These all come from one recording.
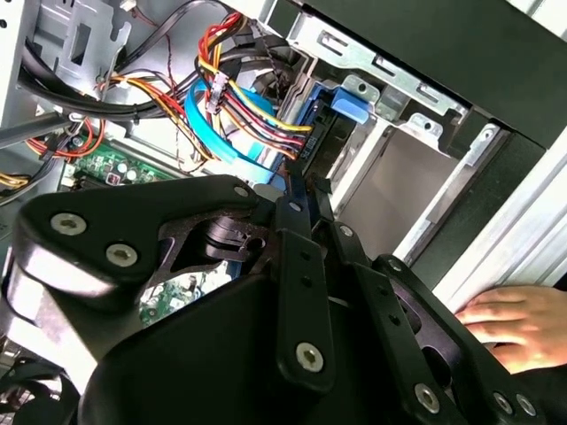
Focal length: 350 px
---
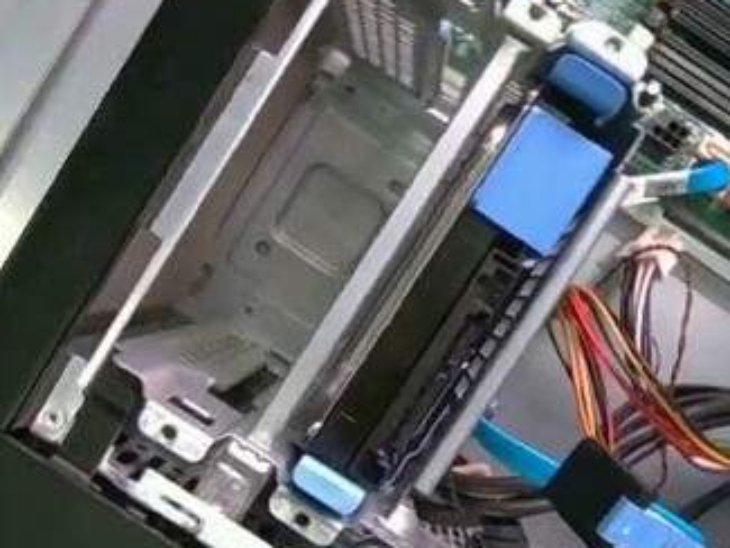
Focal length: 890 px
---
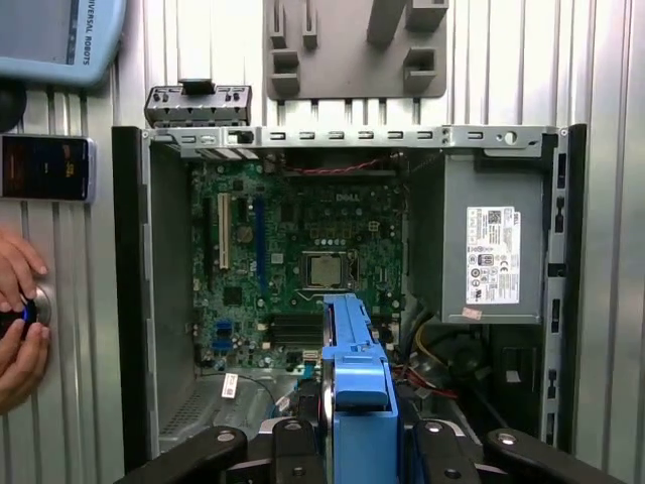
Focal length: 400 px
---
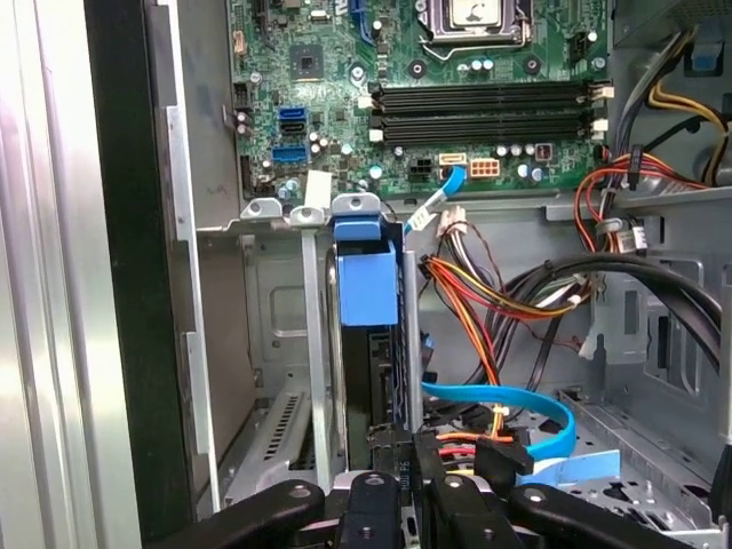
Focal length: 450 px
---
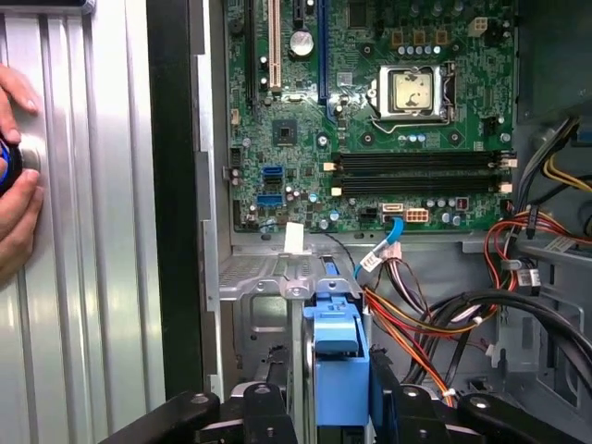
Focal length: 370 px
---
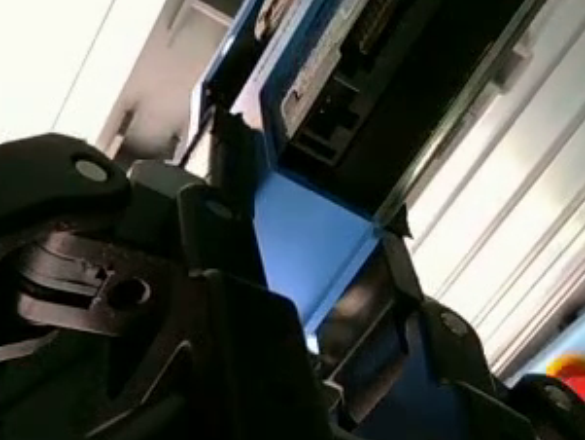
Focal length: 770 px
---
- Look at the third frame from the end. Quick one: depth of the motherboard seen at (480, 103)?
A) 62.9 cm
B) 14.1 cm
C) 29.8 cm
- C) 29.8 cm
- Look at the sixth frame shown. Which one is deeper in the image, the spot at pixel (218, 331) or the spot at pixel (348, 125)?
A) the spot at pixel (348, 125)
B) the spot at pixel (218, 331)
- A) the spot at pixel (348, 125)
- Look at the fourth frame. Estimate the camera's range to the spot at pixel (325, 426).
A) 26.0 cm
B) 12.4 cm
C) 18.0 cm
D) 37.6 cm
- C) 18.0 cm
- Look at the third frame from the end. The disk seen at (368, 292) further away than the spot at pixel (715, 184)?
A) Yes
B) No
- B) No
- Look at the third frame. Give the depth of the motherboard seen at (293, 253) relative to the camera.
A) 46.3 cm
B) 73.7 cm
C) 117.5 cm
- A) 46.3 cm
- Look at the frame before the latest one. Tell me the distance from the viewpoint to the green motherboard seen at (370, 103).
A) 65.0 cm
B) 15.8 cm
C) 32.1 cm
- C) 32.1 cm
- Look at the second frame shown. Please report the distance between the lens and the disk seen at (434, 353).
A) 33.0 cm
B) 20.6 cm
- B) 20.6 cm
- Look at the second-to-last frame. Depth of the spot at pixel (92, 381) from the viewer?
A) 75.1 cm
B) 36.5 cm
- B) 36.5 cm
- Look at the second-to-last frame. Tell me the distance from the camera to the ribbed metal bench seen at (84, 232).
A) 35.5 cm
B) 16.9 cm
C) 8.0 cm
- A) 35.5 cm
